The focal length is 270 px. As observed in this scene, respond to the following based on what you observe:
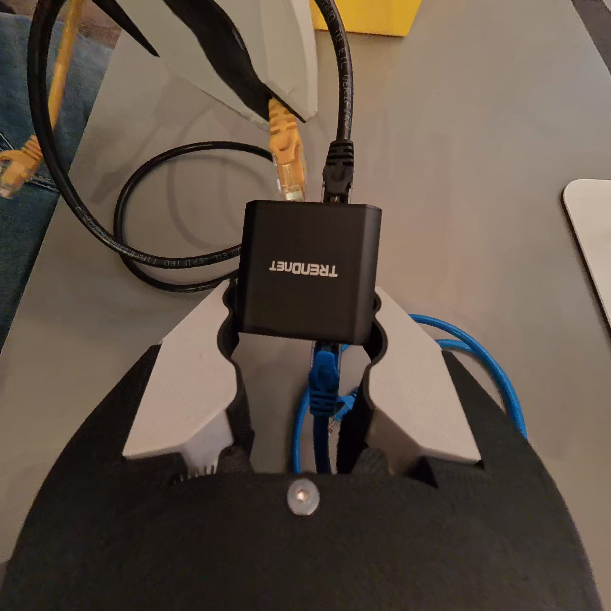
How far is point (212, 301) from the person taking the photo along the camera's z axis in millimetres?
112

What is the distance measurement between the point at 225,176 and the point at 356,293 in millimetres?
208

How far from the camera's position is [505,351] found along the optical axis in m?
0.209

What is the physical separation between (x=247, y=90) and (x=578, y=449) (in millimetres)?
289

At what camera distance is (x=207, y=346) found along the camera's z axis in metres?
0.089

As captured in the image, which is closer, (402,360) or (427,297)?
(402,360)

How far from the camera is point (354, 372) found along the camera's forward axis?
195 millimetres

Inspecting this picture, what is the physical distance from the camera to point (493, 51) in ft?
1.114

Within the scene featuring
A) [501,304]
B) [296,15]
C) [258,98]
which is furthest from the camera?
[501,304]

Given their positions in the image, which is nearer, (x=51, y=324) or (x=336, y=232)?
(x=336, y=232)

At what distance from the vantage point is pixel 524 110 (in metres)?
0.307

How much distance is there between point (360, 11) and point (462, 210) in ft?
0.841

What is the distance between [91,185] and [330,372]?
268 millimetres

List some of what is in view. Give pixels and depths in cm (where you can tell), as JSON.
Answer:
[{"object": "blue cord", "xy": [323, 379]}, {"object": "black plug", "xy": [337, 173], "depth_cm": 10.8}, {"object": "switch", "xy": [309, 271], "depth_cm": 9.8}, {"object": "grey tabletop", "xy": [468, 163], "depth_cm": 27.4}]

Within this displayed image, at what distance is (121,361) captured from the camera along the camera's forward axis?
185 millimetres

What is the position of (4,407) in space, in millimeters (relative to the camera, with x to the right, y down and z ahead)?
(-194, 66, 170)

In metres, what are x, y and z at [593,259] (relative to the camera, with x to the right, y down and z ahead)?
(0.249, -0.039, 0.240)

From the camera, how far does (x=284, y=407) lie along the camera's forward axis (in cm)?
18.3
